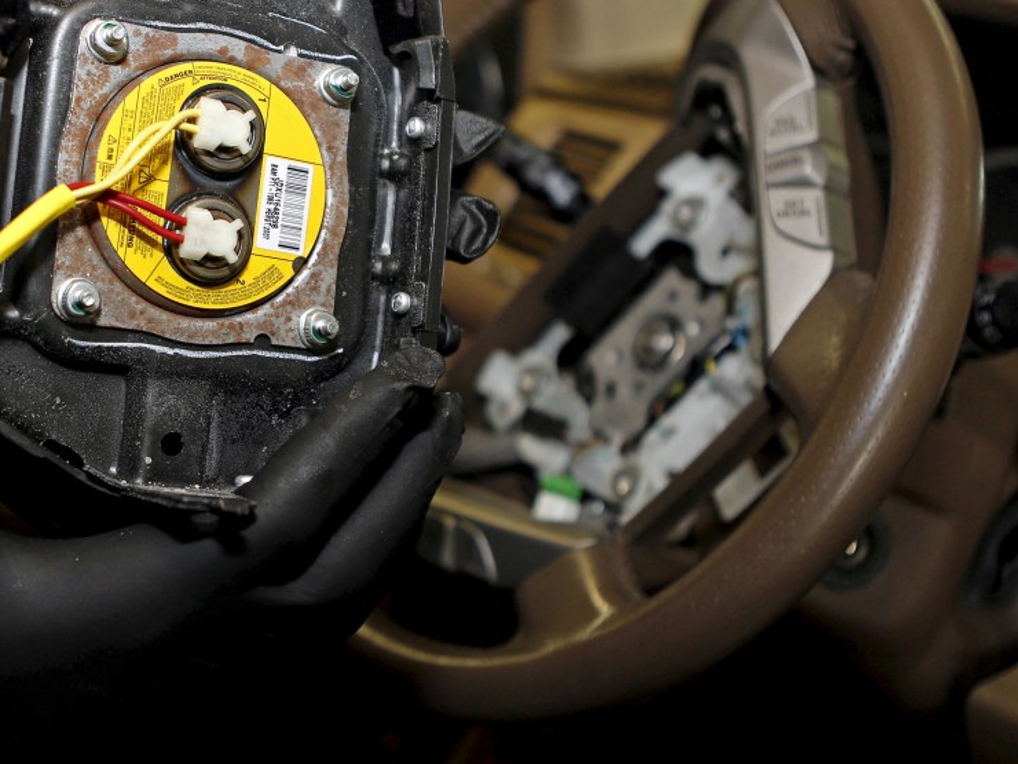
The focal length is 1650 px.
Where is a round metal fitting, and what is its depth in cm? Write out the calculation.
Position in the image: (213, 262)
Endpoints: (208, 285), (218, 194)
Apparent size = sqrt((218 - 208)^2 + (285 - 194)^2) = 92 px
Actual size ≈ 2.5 cm
Depth = focal length * actual size / apparent size = 1650 * 2.5 / 92 = 44.8 cm
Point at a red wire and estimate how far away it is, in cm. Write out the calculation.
Position in the image: (134, 211)
Endpoints: (72, 182), (182, 233)
Apparent size = sqrt((182 - 72)^2 + (233 - 182)^2) = 121 px
Actual size ≈ 3.3 cm
Depth = focal length * actual size / apparent size = 1650 * 3.3 / 121 = 45.0 cm
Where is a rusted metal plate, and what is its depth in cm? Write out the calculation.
Position in the image: (106, 260)
Endpoints: (163, 29), (235, 343)
Apparent size = sqrt((235 - 163)^2 + (343 - 29)^2) = 322 px
Actual size ≈ 9.0 cm
Depth = focal length * actual size / apparent size = 1650 * 9.0 / 322 = 46.1 cm
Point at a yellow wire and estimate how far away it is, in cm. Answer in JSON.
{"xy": [57, 207], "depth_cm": 41.4}
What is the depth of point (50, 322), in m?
0.441
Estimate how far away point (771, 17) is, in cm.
59.0
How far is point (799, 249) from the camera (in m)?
0.554
